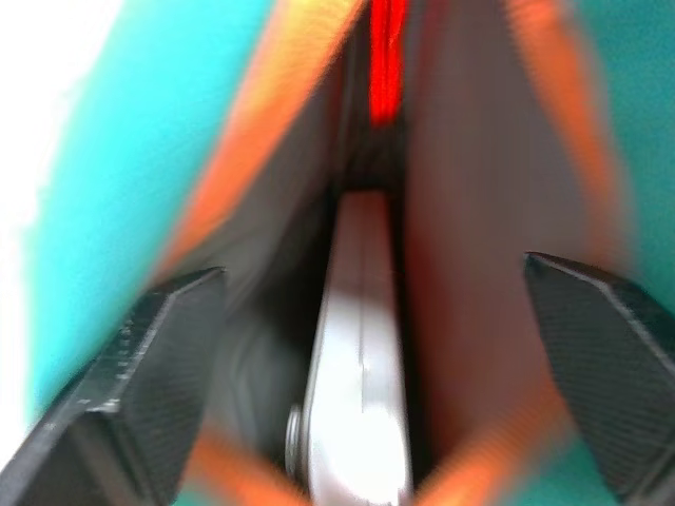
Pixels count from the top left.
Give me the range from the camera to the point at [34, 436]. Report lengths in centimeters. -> about 5.4 centimeters
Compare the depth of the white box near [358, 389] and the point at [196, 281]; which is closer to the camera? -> the point at [196, 281]
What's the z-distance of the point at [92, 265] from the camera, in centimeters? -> about 7.0 centimeters
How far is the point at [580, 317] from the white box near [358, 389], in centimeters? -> about 11.9 centimeters
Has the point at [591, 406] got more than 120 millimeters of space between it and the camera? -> no
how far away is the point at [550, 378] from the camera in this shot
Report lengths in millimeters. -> about 95 millimeters
